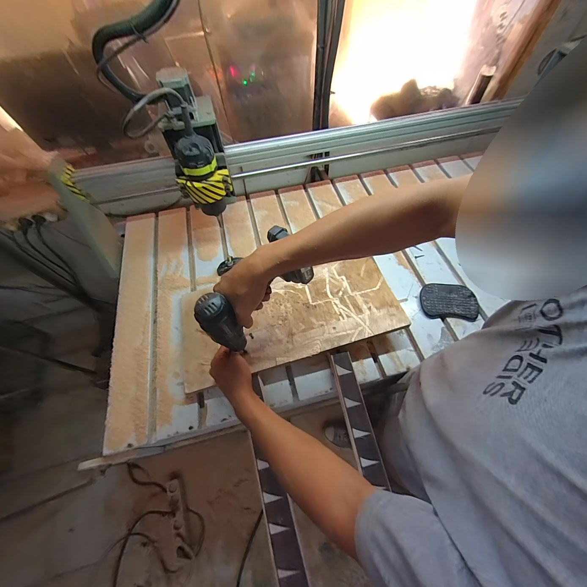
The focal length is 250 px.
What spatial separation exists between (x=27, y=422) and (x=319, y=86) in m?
1.967

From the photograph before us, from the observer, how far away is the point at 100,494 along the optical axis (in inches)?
44.18

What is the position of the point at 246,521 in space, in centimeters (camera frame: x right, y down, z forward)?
(-19.7, 96.2, 105.6)

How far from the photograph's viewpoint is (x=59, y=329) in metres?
1.460

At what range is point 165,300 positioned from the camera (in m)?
0.671

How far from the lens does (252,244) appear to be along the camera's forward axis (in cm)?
77.7

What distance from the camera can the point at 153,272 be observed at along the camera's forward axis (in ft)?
2.392

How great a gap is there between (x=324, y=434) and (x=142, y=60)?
254.3 cm

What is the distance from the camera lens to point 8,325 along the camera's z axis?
1256 mm

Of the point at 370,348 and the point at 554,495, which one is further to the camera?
the point at 370,348

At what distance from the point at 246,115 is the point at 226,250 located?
678 millimetres

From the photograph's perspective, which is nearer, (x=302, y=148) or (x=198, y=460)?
(x=302, y=148)

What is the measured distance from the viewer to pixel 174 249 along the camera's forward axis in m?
0.759

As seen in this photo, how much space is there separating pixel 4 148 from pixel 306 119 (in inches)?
51.75

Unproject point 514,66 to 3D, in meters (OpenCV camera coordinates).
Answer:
(0.813, -0.836, 0.921)

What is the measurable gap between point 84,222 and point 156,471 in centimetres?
110.5

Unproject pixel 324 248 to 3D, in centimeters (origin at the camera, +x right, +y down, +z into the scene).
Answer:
(4.0, -5.9, 32.6)

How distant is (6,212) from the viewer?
83.3 cm

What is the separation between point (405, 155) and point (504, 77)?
1.908 feet

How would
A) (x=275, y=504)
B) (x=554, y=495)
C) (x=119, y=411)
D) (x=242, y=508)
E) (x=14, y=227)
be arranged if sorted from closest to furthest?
(x=554, y=495)
(x=275, y=504)
(x=119, y=411)
(x=14, y=227)
(x=242, y=508)

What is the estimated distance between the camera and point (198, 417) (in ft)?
1.787

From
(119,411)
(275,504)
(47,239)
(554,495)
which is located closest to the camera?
(554,495)

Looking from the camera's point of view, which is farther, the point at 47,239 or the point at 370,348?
the point at 47,239
